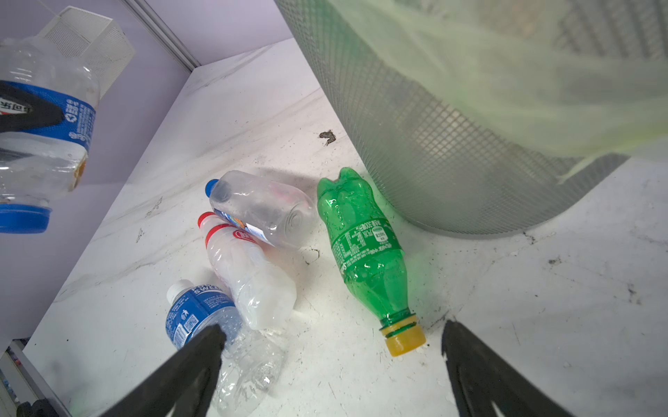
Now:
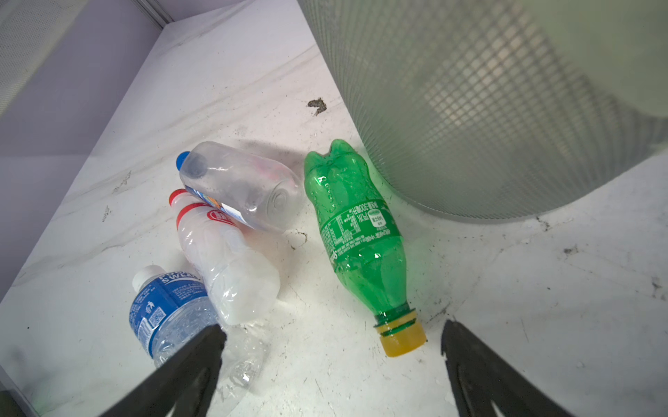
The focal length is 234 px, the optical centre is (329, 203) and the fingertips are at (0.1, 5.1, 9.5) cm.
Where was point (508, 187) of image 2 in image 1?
[488, 206]
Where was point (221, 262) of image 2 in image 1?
[246, 274]
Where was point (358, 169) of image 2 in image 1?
[364, 192]
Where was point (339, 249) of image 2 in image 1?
[348, 261]
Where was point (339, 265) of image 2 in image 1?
[348, 275]
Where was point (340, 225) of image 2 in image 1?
[348, 240]
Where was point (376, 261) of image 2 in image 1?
[380, 271]
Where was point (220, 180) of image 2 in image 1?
[243, 204]
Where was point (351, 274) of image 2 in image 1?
[358, 283]
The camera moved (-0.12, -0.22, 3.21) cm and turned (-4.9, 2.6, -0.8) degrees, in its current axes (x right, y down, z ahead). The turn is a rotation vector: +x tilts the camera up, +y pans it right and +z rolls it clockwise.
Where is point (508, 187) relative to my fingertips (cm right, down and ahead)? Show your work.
In image 1: (488, 206)
Lens distortion: small
Corrected for the turn = (488, 206) rotated by (4.9, -2.6, 0.8) degrees = (473, 188)
Shift in x = 473 - 508 = -35 px
Pixels from centre = 473 - 329 = 144 px
Depth = (focal length · move right - pixels from centre · move ahead) / shift = (234 · (-0.12) - 144 · 3.21) / (-35) = (-28.08 - 462.24) / (-35) = -490.32 / (-35) = 14.0 cm
Right of the camera = (x - centre x) · depth / focal length = (508 - 329) · 14.0 / 234 = 10.7 cm
Down from the camera = (y - centre y) · depth / focal length = (187 - 203) · 14.0 / 234 = -1.0 cm
Offset = (right, down, depth) - fingertips = (10.7, -1.0, 14.0) - (0.1, 5.1, 9.5) = (10.6, -6.1, 4.5) cm
Between the fingers? no
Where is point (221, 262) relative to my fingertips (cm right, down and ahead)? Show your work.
In image 1: (246, 274)
Lens distortion: small
Corrected for the turn = (246, 274) rotated by (4.9, -2.6, 0.8) degrees = (235, 252)
Shift in x = 235 - 221 = 14 px
Pixels from centre = 235 - 329 = -94 px
Depth = (focal length · move right - pixels from centre · move ahead) / shift = (234 · (-0.12) - (-94) · 3.21) / 14 = (-28.08 - (-301.74)) / 14 = 273.66 / 14 = 19.5 cm
Right of the camera ≈ -9.0 cm
Down from the camera ≈ 4.6 cm
Offset = (right, down, depth) - fingertips = (-9.0, 4.6, 19.5) - (0.1, 5.1, 9.5) = (-9.1, -0.5, 10.0) cm
Between the fingers? no
